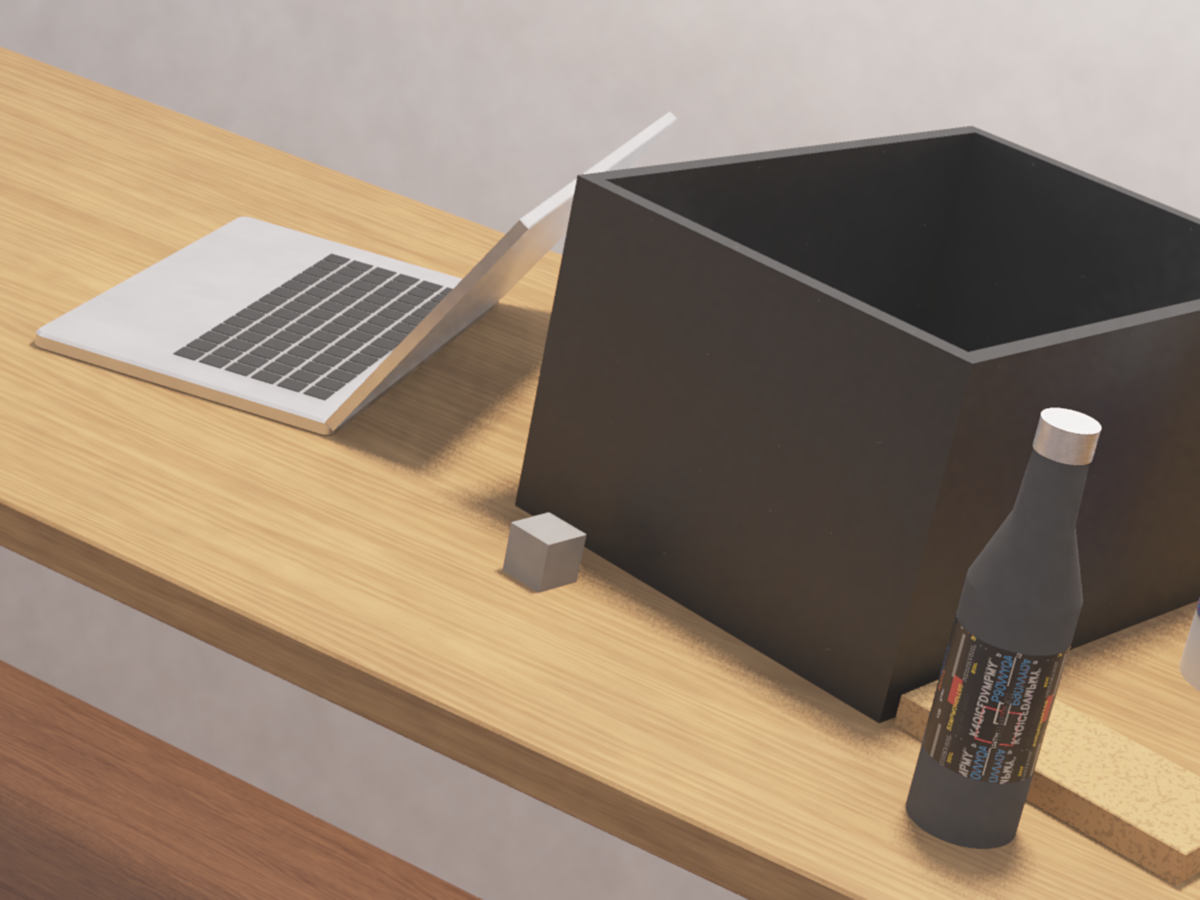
farther object (the cube at <544, 552> | the bottle at <1007, 651>)	The cube
viewer distance to the laptop at <301, 313>	1.83 metres
pixel <1103, 618> observed depth	1.60 metres
Euclidean the cube at <544, 552>–pixel <841, 445>	0.19 metres
pixel <714, 434> depth (from camera)	1.50 metres
pixel <841, 445> depth	1.44 metres
proximity winner pixel <1040, 408> vs pixel <1122, 218>	Pixel <1040, 408>
estimated 3D distance, the laptop at <301, 313> to the bottle at <1007, 651>	0.70 metres
